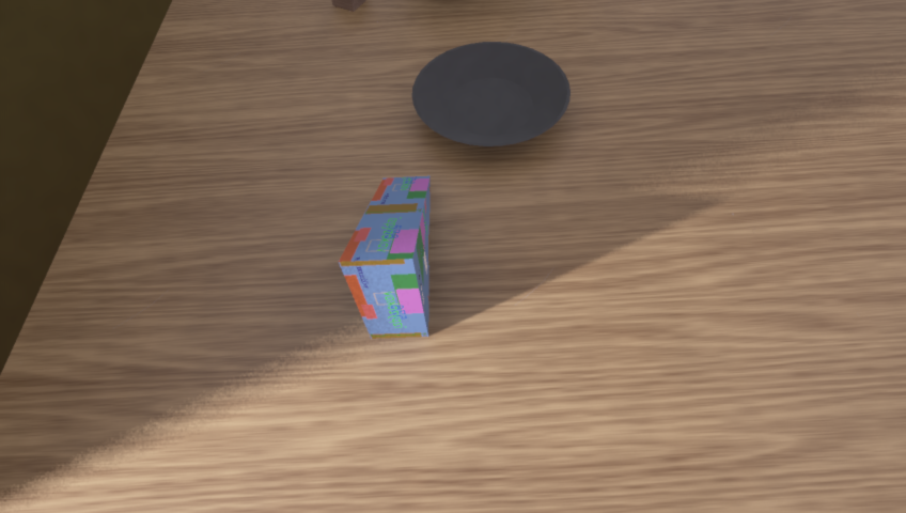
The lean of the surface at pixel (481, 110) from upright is 90°.
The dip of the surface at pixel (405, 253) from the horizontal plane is 33°.
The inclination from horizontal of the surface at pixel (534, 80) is 32°.
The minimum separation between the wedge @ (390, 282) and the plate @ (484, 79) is 0.04 metres.
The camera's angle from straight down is 33°.
